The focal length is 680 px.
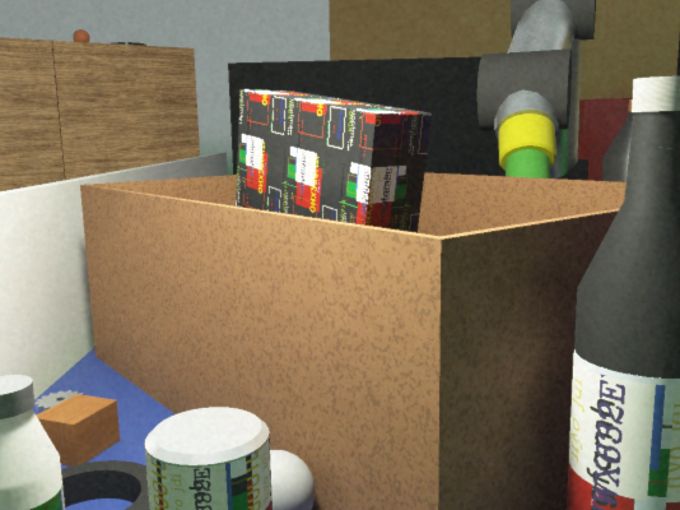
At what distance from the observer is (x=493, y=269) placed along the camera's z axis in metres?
0.393

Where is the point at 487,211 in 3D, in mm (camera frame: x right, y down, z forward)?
(180, -54, 837)

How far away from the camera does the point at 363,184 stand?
544 mm

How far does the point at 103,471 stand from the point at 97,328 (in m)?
0.354

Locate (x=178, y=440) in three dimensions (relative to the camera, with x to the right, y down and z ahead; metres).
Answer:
(-0.084, 0.096, 0.350)

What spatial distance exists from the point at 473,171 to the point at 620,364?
1.880 meters

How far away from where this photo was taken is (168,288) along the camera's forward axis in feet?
2.147

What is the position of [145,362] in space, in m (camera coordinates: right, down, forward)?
(-0.210, 0.116, 0.728)

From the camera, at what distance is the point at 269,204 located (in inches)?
25.64

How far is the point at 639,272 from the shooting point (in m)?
0.352

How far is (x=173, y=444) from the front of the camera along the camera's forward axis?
345 mm

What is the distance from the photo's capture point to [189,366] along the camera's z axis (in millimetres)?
640

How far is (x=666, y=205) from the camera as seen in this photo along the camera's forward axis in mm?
355

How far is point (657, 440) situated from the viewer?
0.355 m
